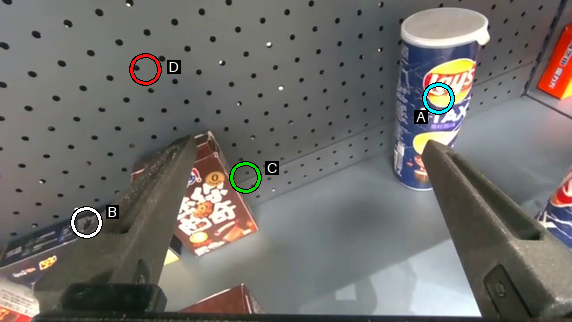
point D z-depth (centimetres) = 26.3
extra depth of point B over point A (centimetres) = 4.8
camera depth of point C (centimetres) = 39.4
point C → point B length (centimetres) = 19.0
